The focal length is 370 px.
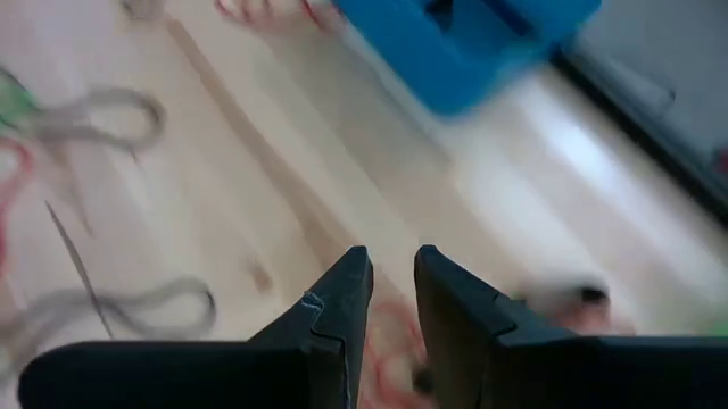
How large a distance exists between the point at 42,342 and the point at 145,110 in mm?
150

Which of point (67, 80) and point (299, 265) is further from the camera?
point (67, 80)

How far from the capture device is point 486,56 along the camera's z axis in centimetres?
29.6

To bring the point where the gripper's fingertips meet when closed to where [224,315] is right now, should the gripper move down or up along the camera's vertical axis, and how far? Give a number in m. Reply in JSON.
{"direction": "down", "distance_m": 0.046}

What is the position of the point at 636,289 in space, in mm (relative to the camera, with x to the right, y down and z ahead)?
(177, 57, 236)

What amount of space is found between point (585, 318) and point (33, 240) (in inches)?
12.78

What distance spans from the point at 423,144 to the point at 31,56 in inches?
11.22

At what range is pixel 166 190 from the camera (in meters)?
0.233

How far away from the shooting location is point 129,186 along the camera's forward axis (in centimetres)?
23.1

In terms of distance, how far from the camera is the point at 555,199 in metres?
0.256

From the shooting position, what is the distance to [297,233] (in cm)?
23.0

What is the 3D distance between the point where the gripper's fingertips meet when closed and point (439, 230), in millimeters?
136

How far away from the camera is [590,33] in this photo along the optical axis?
320mm

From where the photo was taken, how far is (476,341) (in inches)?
2.60

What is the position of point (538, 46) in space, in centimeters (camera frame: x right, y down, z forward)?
(10.7, -9.4, 22.4)

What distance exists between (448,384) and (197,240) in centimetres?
18.6

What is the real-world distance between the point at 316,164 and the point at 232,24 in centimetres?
13.9

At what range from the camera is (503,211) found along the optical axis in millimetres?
248

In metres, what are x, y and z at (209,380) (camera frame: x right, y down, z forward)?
(-0.014, 0.017, 0.034)

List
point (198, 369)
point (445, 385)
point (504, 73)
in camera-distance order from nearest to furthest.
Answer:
point (198, 369)
point (445, 385)
point (504, 73)

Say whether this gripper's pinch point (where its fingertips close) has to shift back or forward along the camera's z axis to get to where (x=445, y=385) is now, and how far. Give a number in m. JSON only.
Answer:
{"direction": "back", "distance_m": 0.027}

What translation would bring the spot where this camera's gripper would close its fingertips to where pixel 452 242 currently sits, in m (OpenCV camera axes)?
(0.047, 0.008, 0.128)

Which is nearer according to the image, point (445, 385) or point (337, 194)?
point (445, 385)

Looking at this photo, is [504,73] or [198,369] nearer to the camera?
[198,369]

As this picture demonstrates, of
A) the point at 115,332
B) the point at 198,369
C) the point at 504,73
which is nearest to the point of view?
the point at 198,369

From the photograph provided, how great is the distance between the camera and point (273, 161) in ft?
0.810

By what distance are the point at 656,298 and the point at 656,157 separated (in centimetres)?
10.4
